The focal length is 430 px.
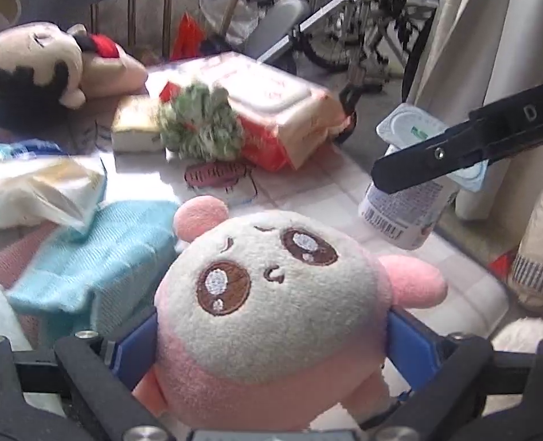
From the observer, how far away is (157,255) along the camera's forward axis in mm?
253

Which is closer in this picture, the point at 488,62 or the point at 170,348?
the point at 170,348

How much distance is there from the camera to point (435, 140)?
0.598ft

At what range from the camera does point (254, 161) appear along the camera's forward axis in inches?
16.63

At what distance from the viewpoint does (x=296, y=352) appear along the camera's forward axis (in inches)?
4.55

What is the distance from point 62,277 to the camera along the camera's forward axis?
22.8cm

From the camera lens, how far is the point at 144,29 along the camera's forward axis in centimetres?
153.3

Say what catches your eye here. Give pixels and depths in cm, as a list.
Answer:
- pink plush (269, 304): 12.0 cm
- blue towel (109, 258): 23.0 cm

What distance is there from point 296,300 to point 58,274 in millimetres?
173

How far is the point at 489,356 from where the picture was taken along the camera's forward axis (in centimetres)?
8.6

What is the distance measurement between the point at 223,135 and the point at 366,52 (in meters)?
1.04

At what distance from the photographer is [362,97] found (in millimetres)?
1566

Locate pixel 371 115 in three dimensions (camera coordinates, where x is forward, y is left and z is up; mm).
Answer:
(1459, -354, 372)

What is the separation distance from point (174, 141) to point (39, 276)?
0.22 meters

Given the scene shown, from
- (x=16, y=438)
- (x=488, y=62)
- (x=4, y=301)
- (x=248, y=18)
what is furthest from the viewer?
(x=248, y=18)

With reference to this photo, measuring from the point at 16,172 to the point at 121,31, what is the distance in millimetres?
1492

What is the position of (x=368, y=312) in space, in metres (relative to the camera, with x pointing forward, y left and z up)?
(0.123, -0.029, -0.027)

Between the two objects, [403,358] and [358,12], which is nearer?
[403,358]
